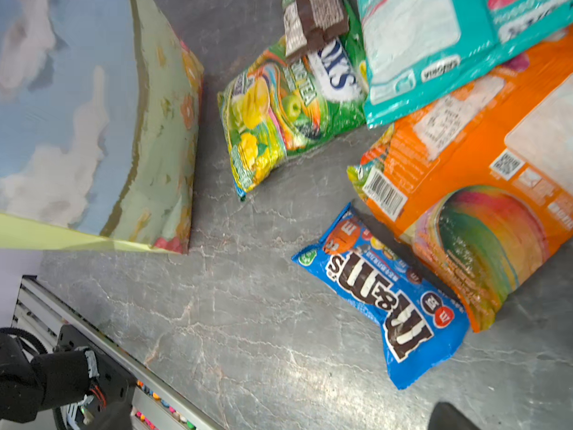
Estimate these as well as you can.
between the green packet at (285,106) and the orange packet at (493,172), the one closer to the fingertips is the orange packet.
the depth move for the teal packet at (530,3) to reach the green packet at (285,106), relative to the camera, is farther
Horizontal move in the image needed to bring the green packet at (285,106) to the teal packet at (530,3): right.
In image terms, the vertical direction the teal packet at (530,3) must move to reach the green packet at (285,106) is down.
